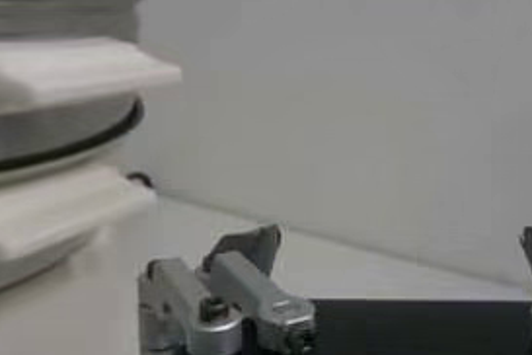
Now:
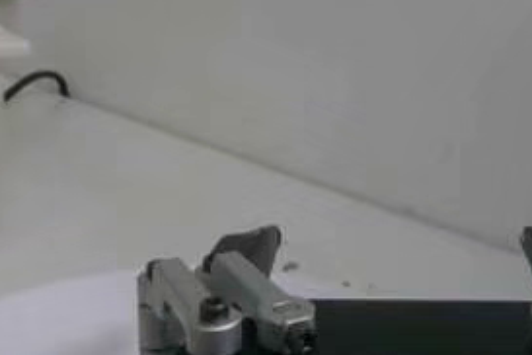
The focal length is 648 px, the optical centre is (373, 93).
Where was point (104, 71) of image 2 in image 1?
[186, 165]
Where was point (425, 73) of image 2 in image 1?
[503, 140]
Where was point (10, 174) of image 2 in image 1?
[122, 289]
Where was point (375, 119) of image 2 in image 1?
[457, 190]
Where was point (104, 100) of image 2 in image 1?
[189, 193]
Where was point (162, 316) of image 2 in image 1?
on the gripper
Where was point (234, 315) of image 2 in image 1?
on the gripper
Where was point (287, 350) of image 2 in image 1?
on the gripper
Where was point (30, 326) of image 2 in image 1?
out of view
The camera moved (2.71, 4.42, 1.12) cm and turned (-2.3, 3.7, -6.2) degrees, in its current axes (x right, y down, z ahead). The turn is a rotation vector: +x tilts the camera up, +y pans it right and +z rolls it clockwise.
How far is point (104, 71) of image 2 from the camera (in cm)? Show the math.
In image 1: (186, 165)
Lens distortion: small
Without the rotation = (186, 165) rotated by (2.3, -3.7, 6.2) degrees = (135, 117)
Shift in y = 117 − 71 = 46 px
Pixels from centre = 117 − 93 = 24 px
Depth = (focal length × move down − pixels from centre × move ahead) ÷ shift = (648 × 4.42 − 24 × 1.12) ÷ 46 = (2864.16 − 26.88) ÷ 46 = 2837.28 ÷ 46 = 61.7 cm
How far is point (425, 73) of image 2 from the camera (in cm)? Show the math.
In image 1: (503, 140)
Lens distortion: small
Without the rotation = (503, 140) rotated by (2.3, -3.7, 6.2) degrees = (455, 125)
Shift in y = 125 − 73 = 52 px
Pixels from centre = 125 − 93 = 32 px
Depth = (focal length × move down − pixels from centre × move ahead) ÷ shift = (648 × 4.42 − 32 × 1.12) ÷ 52 = (2864.16 − 35.84) ÷ 52 = 2828.32 ÷ 52 = 54.4 cm
